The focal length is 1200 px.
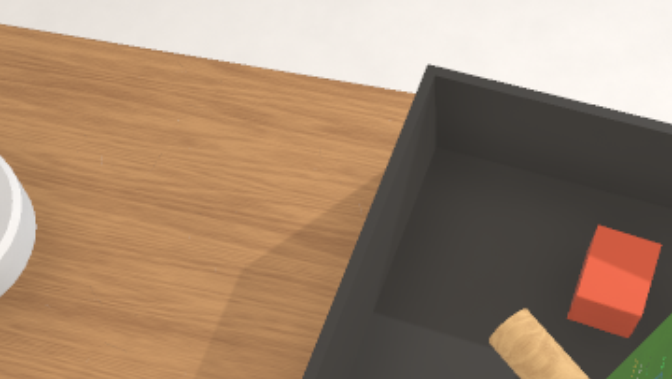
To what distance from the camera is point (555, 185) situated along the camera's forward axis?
0.69 metres

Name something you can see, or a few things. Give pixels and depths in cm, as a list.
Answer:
- block [615, 280]: 62.6 cm

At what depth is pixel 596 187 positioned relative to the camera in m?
0.69

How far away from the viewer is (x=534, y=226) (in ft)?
2.24

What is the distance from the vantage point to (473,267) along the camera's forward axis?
672 millimetres

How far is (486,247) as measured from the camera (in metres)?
0.68

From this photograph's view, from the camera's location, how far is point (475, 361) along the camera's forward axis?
64.4 centimetres
